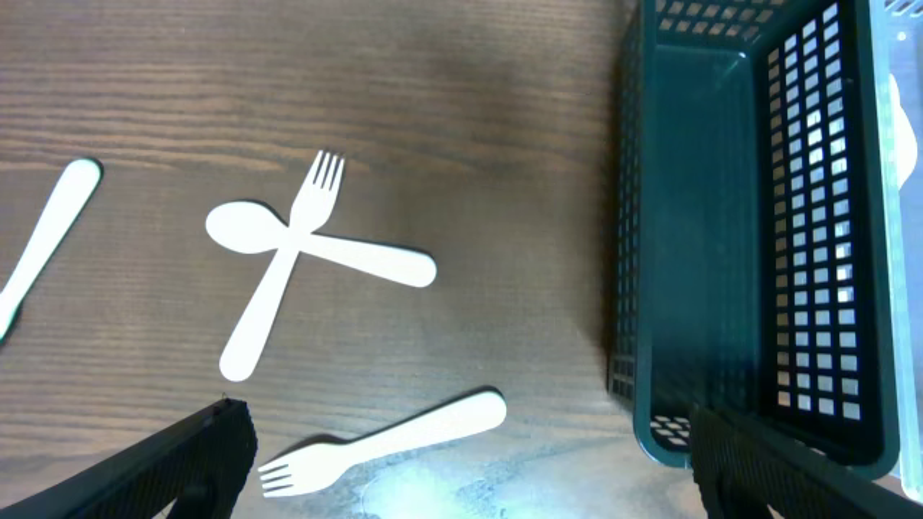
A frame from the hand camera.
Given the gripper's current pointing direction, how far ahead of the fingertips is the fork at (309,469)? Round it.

Roughly 0.13 metres ahead of the tips.

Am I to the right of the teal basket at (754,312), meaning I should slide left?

Nope.

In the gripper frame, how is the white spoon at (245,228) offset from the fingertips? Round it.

The gripper should go 0.15 metres to the left, 0.05 metres down and 0.22 metres forward.

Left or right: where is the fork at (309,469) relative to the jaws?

Easy: left.

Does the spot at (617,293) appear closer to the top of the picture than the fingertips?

Yep.

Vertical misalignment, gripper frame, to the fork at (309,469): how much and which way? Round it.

Nudge it 0.17 metres down.

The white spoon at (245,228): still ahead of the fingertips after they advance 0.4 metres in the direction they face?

Nope.

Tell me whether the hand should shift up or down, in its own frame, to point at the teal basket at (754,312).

Go down.

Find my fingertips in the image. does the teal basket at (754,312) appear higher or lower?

The teal basket at (754,312) is higher in the image.

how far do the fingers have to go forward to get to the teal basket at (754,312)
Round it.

0.20 metres forward.

